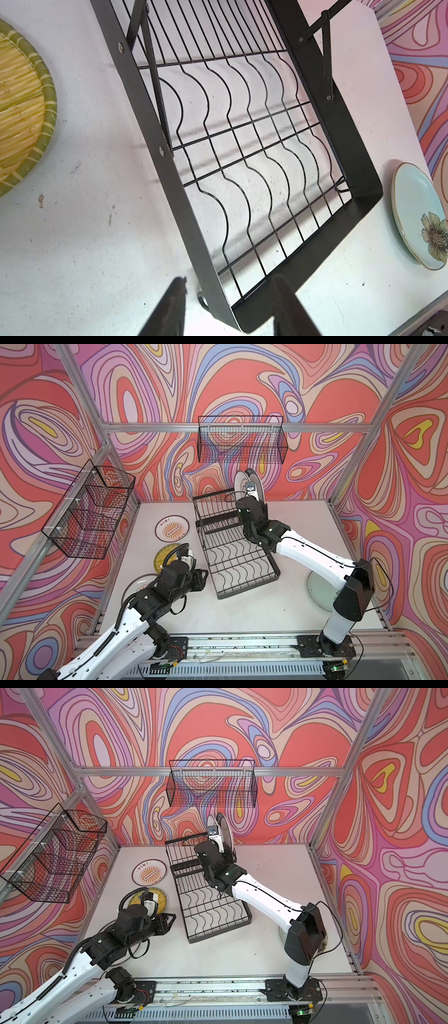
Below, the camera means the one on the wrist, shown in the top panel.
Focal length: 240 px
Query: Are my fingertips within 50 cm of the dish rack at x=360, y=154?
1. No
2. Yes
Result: 2
